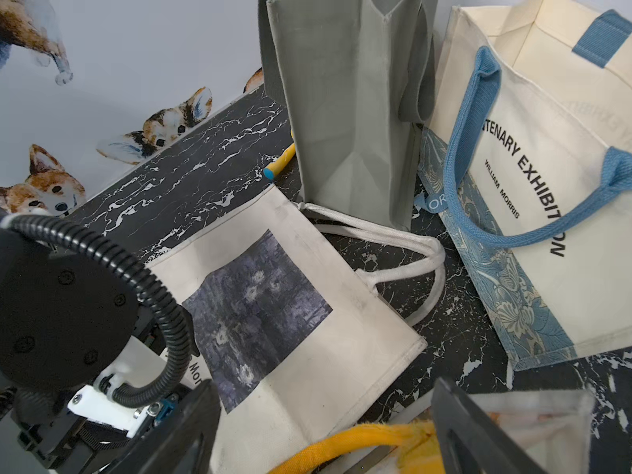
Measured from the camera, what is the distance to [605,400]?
29.5 centimetres

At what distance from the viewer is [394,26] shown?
234 mm

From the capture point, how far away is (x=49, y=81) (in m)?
0.50

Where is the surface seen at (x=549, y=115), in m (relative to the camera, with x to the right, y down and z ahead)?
(0.201, -0.097, 0.220)

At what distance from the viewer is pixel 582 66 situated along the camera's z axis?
0.905ft

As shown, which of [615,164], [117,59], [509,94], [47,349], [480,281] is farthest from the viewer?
[117,59]

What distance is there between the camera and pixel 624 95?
25.1cm

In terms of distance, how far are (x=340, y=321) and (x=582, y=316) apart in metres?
0.23

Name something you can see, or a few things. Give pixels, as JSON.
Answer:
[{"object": "yellow handle", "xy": [348, 442]}, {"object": "canvas bag", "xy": [320, 361]}]

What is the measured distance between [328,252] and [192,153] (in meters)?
0.43

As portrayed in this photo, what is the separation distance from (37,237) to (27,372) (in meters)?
0.05

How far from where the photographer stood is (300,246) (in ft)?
1.23

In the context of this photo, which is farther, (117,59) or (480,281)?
(117,59)

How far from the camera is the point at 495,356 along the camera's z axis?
334 mm

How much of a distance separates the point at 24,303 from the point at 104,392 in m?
0.08

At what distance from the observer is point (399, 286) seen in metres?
0.40

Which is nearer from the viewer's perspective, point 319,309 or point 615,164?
point 615,164

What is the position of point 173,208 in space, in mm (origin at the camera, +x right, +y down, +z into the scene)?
(-283, -53, 542)
